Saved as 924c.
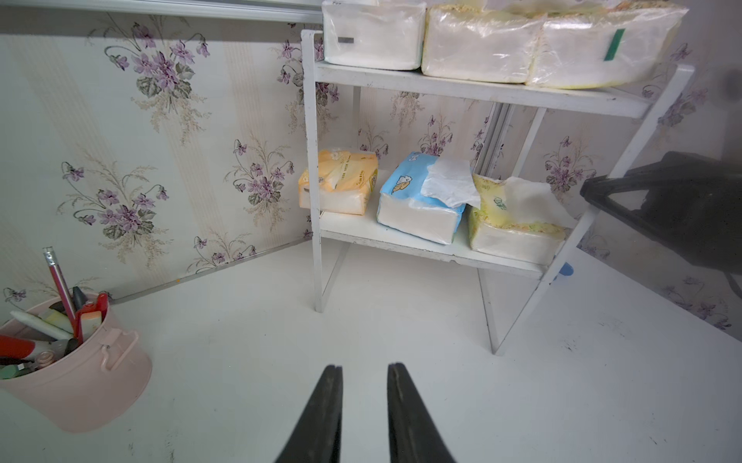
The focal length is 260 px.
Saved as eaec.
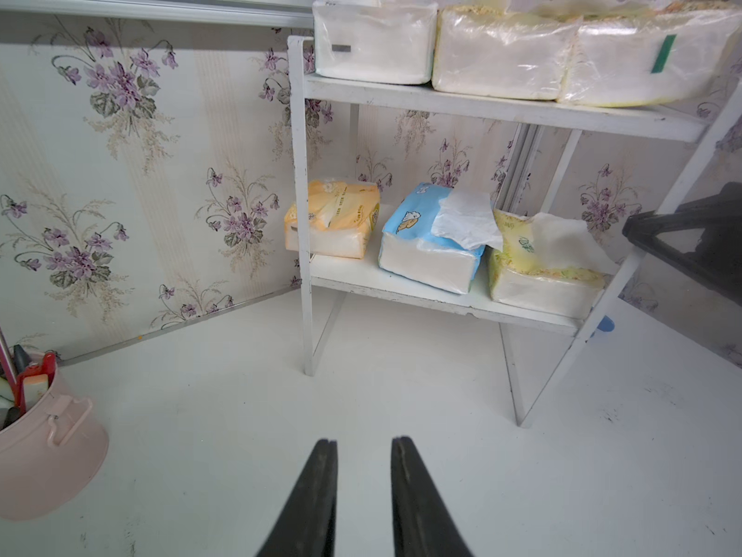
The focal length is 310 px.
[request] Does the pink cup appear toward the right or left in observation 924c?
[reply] Left
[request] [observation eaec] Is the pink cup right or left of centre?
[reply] Left
